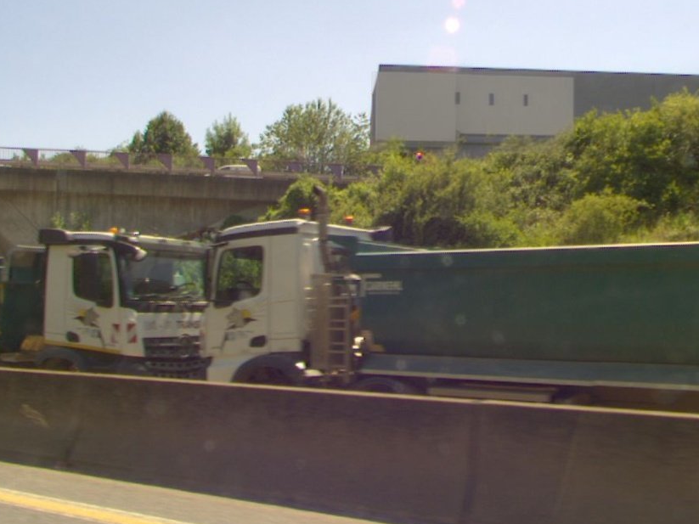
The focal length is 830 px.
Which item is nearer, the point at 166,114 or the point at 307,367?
the point at 307,367

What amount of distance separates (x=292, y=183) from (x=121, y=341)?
1273 inches

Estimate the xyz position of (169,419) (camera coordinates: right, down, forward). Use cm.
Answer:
(-155, 131, 720)

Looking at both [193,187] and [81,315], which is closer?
[81,315]

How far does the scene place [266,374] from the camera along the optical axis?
11964 millimetres

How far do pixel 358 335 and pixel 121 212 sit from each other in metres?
36.2

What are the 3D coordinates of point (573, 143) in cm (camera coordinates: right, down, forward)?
(1091, -558, 4050)

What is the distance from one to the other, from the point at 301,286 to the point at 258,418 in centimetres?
464

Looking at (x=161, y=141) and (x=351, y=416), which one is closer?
(x=351, y=416)

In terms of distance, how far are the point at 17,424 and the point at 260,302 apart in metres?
3.94

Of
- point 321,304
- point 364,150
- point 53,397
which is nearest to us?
point 53,397

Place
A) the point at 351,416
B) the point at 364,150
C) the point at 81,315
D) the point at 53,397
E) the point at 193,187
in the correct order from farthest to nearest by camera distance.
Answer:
the point at 364,150 > the point at 193,187 > the point at 81,315 > the point at 53,397 > the point at 351,416

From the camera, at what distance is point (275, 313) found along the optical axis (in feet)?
37.3

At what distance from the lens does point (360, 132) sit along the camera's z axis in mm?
61053

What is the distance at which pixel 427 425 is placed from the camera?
19.1 feet

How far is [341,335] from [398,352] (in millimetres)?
915

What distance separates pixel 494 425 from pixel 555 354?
3968mm

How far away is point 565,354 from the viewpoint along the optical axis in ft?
30.2

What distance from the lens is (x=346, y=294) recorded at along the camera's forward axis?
1104 centimetres

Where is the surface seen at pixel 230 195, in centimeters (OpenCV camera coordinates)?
(-632, -337, 4465)

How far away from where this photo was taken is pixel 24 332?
1446 cm

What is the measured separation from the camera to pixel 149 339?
12748 millimetres

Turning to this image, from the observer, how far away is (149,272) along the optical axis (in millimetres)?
14685
